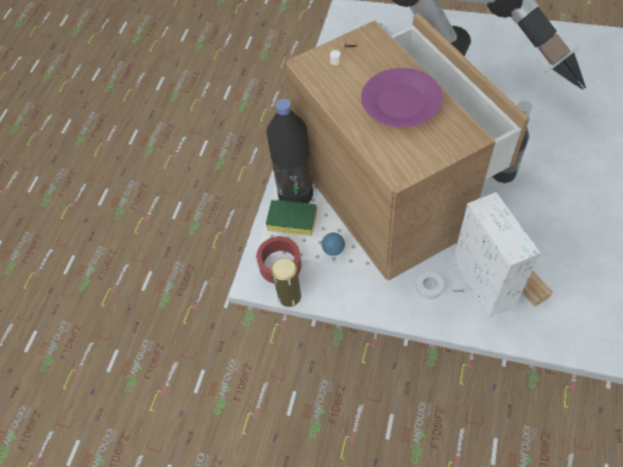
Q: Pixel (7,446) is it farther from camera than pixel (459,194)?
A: yes
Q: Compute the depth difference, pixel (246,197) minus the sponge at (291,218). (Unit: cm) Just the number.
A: 91
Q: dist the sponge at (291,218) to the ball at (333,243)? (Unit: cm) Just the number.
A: 13
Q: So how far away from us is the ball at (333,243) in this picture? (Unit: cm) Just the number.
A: 143
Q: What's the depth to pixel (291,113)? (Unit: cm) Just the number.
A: 133
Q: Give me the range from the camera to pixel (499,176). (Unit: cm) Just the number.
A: 154
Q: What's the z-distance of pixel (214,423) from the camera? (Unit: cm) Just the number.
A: 195
